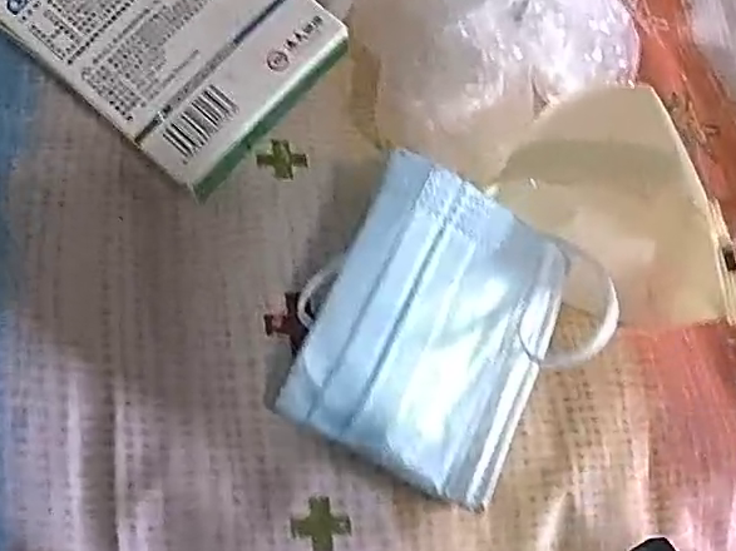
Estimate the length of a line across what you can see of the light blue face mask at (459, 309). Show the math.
Physical size ~ 8.0 cm
Edges: (364, 456), (519, 219)
Size in pixels = sqrt((519 - 364)**2 + (456 - 219)**2) = 283 px
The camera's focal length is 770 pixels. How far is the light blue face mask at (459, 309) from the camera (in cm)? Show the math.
Distance from the camera = focal length * physical size / size in pixels = 770 * 8.0 / 283 = 21.8 cm
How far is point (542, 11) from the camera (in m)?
0.235
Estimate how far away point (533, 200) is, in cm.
22.9
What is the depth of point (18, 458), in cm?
19.9
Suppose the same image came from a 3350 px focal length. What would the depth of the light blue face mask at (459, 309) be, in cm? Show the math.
Distance from the camera = focal length * physical size / size in pixels = 3350 * 8.0 / 283 = 94.7 cm
